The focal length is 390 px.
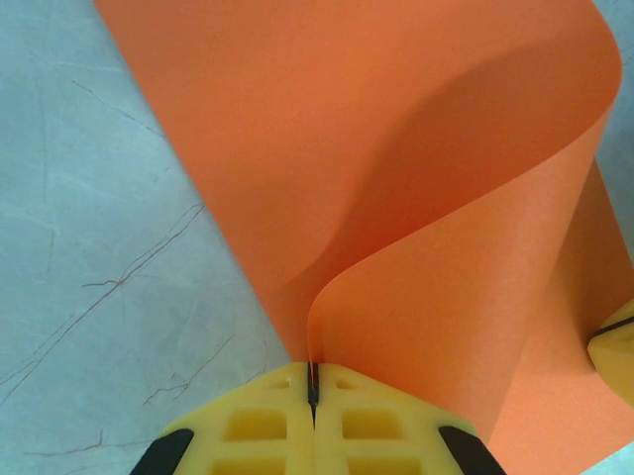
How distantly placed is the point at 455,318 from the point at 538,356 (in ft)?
0.10

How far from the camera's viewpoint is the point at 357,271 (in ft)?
0.31

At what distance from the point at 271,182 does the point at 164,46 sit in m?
0.04

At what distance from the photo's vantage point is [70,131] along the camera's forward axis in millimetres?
83

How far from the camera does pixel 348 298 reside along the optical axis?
95 millimetres

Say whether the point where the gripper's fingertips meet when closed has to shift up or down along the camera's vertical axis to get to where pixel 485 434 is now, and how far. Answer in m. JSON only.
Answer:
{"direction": "down", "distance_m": 0.019}

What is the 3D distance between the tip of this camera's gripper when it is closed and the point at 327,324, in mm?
15

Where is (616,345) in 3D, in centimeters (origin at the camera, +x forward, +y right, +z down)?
(9.6, 7.6, 2.7)

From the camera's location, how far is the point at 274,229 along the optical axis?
91 millimetres

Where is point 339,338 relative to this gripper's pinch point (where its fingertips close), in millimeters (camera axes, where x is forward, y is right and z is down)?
(3, 6, -11)

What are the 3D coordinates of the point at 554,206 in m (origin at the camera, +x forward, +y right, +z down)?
(0.101, 0.064, -0.009)

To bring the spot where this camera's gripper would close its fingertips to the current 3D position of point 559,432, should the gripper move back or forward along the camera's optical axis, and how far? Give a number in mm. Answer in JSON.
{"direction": "forward", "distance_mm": 18}

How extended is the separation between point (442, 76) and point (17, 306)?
0.363 ft

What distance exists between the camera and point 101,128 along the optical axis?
8.4 centimetres

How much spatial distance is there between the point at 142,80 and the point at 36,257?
4.5 centimetres

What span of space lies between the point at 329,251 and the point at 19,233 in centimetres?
6.9

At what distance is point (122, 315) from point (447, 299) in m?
0.08

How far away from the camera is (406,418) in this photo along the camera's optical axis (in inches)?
2.59

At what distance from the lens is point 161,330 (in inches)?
3.58

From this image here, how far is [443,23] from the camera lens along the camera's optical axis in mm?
91

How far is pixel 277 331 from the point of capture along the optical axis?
3.72 inches

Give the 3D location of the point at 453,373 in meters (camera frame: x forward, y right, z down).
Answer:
(0.101, 0.037, 0.035)
